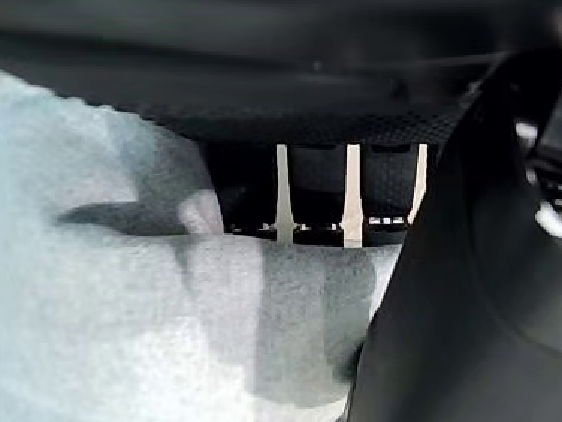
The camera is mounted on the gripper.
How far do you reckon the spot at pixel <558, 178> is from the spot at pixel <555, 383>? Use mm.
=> 29 mm
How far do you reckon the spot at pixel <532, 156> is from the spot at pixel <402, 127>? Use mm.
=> 28 mm
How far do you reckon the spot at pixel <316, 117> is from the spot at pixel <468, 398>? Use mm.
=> 54 mm
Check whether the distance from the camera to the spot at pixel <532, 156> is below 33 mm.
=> No
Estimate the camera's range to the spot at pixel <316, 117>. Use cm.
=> 8.3 cm
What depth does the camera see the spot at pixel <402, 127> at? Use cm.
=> 8.3 cm
